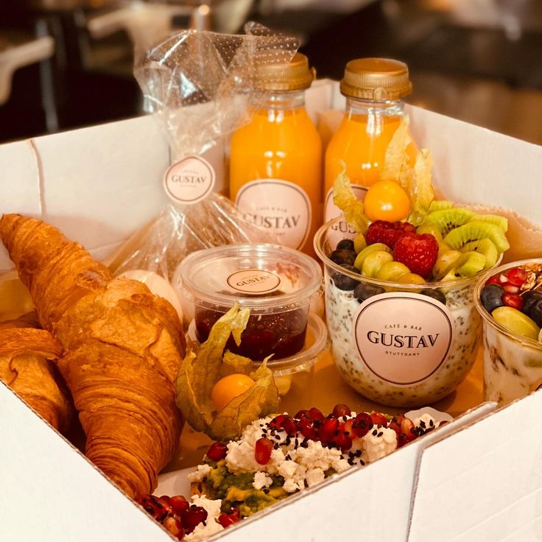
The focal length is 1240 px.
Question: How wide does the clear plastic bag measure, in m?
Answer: 0.114

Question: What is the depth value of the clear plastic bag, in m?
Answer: 0.775

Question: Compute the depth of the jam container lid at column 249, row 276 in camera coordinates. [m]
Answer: 0.693

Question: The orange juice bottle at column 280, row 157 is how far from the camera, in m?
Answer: 0.768

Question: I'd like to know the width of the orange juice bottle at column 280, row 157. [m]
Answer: 0.057

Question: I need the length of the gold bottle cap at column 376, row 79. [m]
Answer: 0.040

